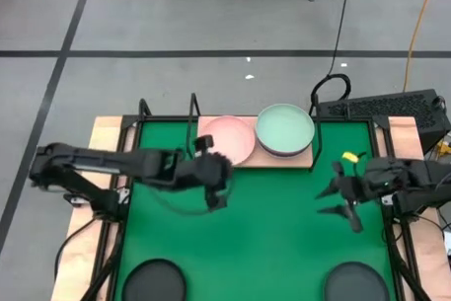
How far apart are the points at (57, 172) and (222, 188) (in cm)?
35.6
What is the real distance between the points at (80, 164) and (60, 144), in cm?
6.4
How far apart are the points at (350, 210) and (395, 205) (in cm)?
25.0
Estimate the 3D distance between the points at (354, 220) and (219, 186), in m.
0.327
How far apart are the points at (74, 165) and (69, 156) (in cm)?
2.1
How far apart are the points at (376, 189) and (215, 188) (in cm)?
37.9
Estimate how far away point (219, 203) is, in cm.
74.8
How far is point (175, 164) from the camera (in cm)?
64.8
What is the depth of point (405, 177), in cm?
69.3
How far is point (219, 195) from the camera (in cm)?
74.9
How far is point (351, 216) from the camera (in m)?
0.731
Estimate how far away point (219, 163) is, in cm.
70.6
